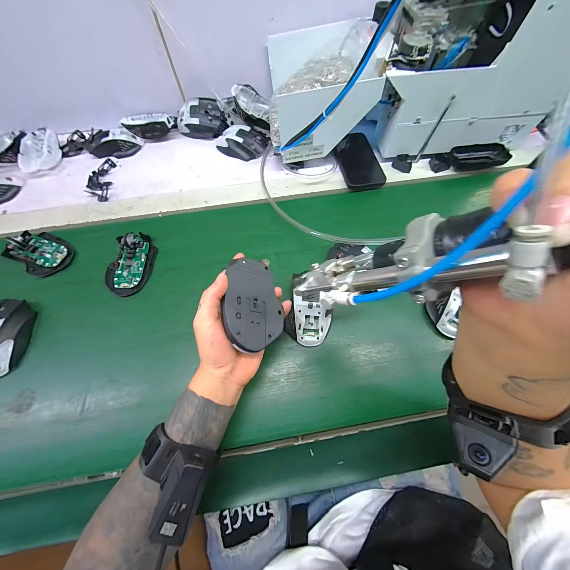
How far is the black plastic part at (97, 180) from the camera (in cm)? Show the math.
Edges: (110, 158), (99, 201)
Actual span ≈ 9.3 cm
Apparent span = √((110 − 99)² + (201 − 158)²) = 44 px
Focal length ≈ 240 px
Distance from the camera = focal length × actual span / apparent span = 240 × 9.3 / 44 = 50.7 cm
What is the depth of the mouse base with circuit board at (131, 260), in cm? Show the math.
Edges: (141, 232), (120, 297)
Actual span ≈ 11.5 cm
Apparent span = √((141 − 120)² + (297 − 232)²) = 68 px
Distance from the camera = focal length × actual span / apparent span = 240 × 11.5 / 68 = 40.6 cm
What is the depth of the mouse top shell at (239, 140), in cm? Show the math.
Edges: (222, 133), (263, 153)
Actual span ≈ 9.9 cm
Apparent span = √((263 − 222)² + (153 − 133)²) = 46 px
Distance from the camera = focal length × actual span / apparent span = 240 × 9.9 / 46 = 51.7 cm
